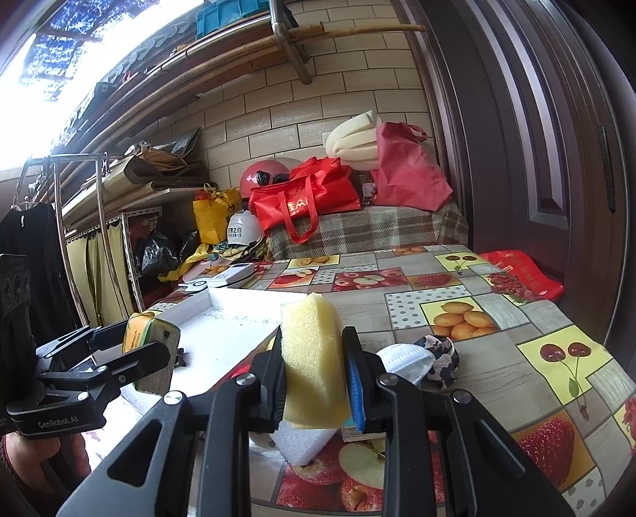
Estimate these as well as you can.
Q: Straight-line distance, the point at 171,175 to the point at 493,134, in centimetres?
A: 139.4 centimetres
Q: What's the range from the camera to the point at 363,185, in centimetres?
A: 97.8 centimetres
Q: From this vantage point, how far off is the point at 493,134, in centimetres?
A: 60.7 centimetres
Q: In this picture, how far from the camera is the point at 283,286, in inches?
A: 22.8 inches
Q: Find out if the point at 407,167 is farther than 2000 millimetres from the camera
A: no
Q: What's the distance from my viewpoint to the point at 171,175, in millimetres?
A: 983 millimetres
